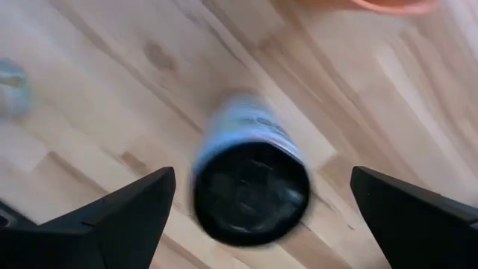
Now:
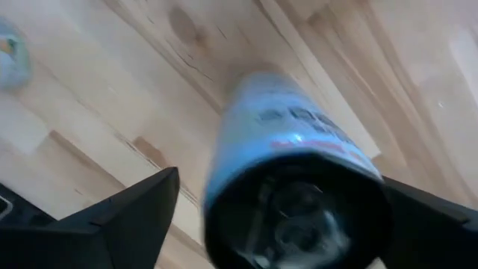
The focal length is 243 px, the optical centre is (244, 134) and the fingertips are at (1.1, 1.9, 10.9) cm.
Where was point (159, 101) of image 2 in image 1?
[141, 120]
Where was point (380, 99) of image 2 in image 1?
[328, 105]
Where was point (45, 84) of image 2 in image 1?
[43, 110]
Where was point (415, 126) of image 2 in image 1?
[362, 126]
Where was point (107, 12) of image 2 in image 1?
[96, 50]
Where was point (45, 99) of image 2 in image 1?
[44, 124]
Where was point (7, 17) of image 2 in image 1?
[11, 58]
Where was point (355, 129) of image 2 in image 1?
[311, 133]
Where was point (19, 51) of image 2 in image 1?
[22, 85]
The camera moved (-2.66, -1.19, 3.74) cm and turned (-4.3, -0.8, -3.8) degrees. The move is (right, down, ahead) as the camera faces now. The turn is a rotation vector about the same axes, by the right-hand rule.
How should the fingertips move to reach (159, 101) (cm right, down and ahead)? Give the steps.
In image 1: (141, 120)
Lens distortion: small
Corrected for the turn = (141, 120) rotated by (4.3, 0.8, 3.8) degrees = (146, 95)
Parallax in x = 146 - 159 = -13 px
Pixels from centre = 146 - 244 = -98 px
Depth = (focal length * move right - pixels from centre * move ahead) / parallax = (243 * (-2.66) - (-98) * 3.74) / (-13) = (-646.38 - (-366.52)) / (-13) = -279.86 / (-13) = 21.5 cm
Right of the camera = (x - centre x) * depth / focal length = (159 - 244) * 21.5 / 243 = -7.5 cm
Down from the camera = (y - centre y) * depth / focal length = (101 - 134) * 21.5 / 243 = -2.9 cm
Offset = (right, down, depth) - fingertips = (-7.5, -2.9, 21.5) - (1.1, 1.9, 10.9) = (-8.6, -4.8, 10.6) cm
Between the fingers? no
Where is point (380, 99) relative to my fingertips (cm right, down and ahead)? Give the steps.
In image 1: (328, 105)
Lens distortion: small
Corrected for the turn = (328, 105) rotated by (4.3, 0.8, 3.8) degrees = (335, 92)
Parallax in x = 335 - 380 = -45 px
Pixels from centre = 335 - 244 = 91 px
Depth = (focal length * move right - pixels from centre * move ahead) / parallax = (243 * (-2.66) - 91 * 3.74) / (-45) = (-646.38 - 340.34) / (-45) = -986.72 / (-45) = 21.9 cm
Right of the camera: about 12.4 cm
Down from the camera: about -3.2 cm
Offset = (right, down, depth) - fingertips = (12.4, -3.2, 21.9) - (1.1, 1.9, 10.9) = (11.3, -5.1, 11.0) cm
Between the fingers? no
